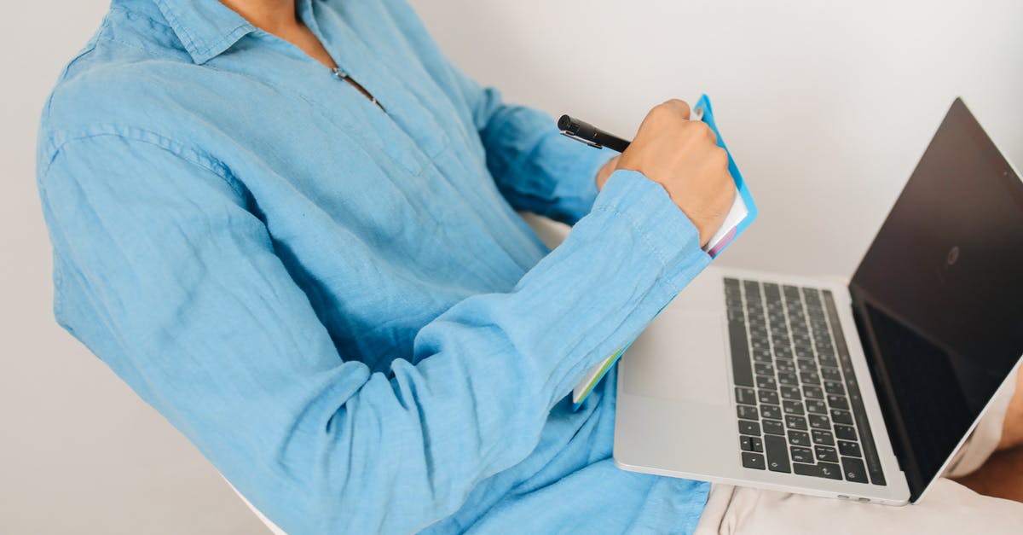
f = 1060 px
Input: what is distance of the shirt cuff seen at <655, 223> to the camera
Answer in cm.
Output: 93.8cm
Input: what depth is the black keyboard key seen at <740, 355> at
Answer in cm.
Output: 121.2cm
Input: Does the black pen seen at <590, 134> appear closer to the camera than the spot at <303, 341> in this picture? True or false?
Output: false
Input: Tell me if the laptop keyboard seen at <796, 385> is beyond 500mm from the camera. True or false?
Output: true
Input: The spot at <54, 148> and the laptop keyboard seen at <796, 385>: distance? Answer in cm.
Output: 78.2cm
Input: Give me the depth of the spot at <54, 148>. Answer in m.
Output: 0.854m
